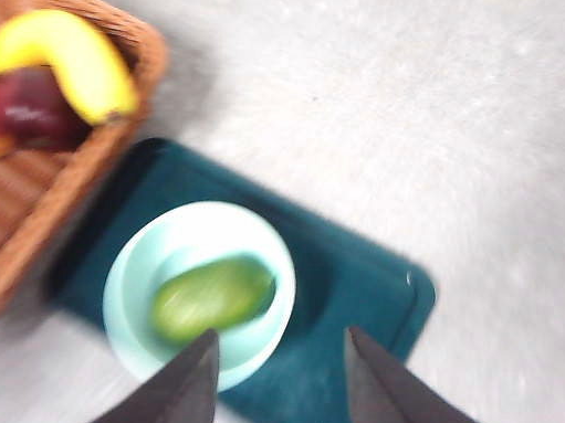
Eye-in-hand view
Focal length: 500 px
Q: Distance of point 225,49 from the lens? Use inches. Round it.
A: Approximately 17 inches.
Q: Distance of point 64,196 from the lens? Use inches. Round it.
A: Approximately 13 inches.
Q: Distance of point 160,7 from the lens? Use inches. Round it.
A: Approximately 18 inches.
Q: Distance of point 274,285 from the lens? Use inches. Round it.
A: Approximately 13 inches.
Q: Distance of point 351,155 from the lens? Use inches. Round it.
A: Approximately 16 inches.
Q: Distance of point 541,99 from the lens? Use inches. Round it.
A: Approximately 16 inches.
